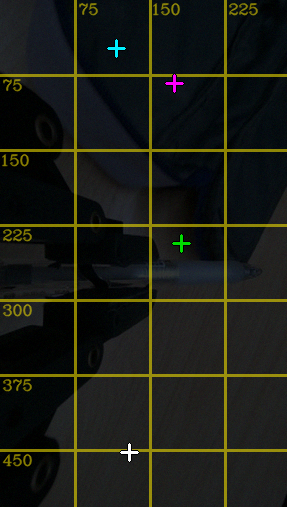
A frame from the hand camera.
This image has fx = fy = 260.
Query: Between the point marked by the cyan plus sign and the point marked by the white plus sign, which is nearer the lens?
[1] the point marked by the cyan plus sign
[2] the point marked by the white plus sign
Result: [1]
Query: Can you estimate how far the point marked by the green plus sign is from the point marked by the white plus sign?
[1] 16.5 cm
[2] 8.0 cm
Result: [1]
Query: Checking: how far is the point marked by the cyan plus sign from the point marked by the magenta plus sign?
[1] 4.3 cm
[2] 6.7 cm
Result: [1]
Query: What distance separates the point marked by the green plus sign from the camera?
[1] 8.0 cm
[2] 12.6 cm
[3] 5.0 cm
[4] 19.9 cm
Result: [4]
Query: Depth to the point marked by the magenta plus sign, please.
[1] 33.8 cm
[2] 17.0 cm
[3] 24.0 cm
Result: [2]
